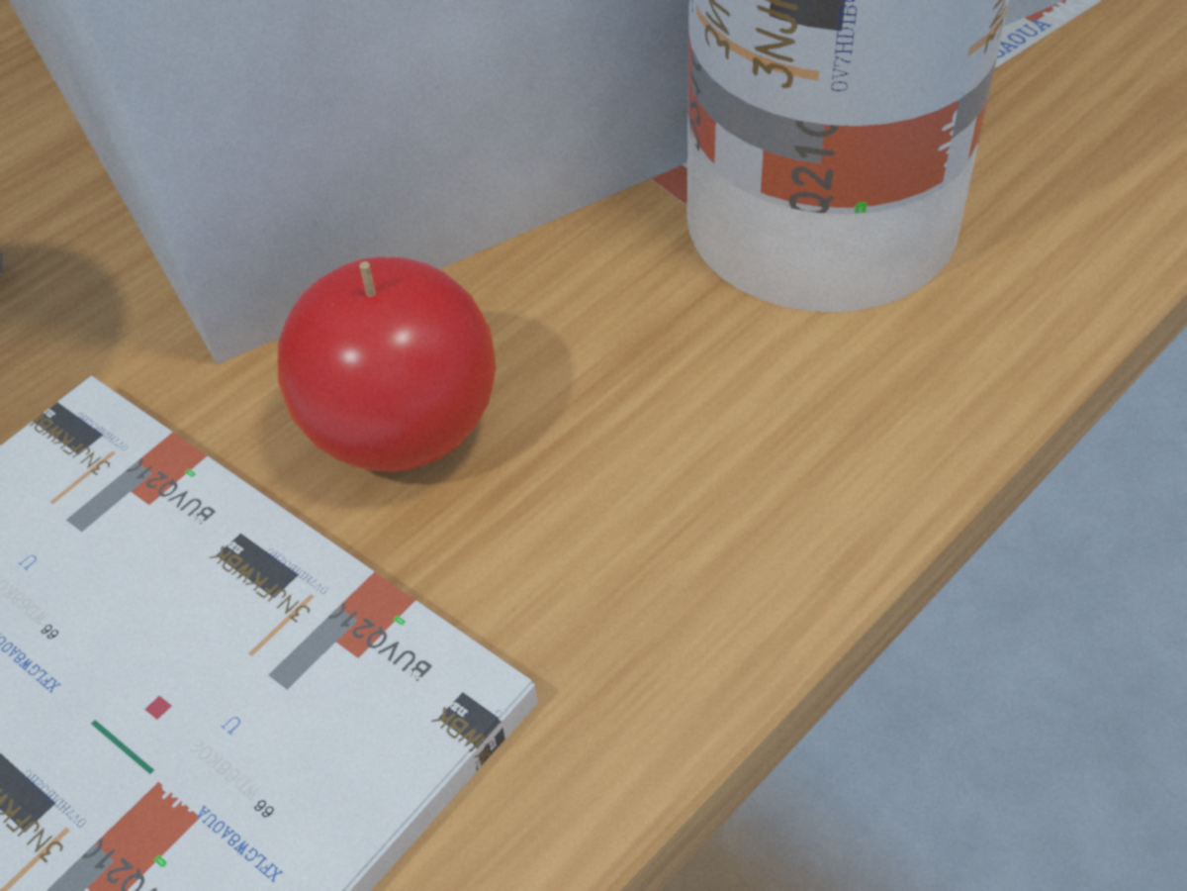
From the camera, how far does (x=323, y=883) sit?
0.316 meters

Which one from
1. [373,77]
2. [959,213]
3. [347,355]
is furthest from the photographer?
[959,213]

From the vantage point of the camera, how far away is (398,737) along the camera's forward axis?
1.108 feet

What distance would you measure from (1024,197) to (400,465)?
22.7 cm

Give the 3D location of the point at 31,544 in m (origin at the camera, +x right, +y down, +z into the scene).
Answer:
(-0.151, 0.026, 0.378)

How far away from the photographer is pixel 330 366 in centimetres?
36.3

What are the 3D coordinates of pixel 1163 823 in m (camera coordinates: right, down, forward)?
(0.423, 0.280, 1.047)

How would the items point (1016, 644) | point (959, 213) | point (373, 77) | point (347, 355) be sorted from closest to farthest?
point (347, 355), point (373, 77), point (959, 213), point (1016, 644)

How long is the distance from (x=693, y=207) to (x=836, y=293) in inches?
2.11

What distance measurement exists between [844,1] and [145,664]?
24.0 centimetres

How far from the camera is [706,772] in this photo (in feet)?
1.115

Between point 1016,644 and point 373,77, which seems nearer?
point 373,77

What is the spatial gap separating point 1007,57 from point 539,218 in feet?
0.607

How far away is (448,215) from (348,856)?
0.667ft

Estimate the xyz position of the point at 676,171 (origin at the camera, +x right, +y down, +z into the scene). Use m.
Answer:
(0.028, -0.092, 0.477)

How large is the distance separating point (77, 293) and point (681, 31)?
0.686ft

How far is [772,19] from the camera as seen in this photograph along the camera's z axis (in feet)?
1.183

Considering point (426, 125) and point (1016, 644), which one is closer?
point (426, 125)

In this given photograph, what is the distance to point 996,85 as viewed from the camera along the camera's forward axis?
1.636 ft

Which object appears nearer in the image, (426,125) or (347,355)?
(347,355)

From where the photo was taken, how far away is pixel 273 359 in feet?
1.414

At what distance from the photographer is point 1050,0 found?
52.4 cm

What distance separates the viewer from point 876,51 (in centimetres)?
35.9
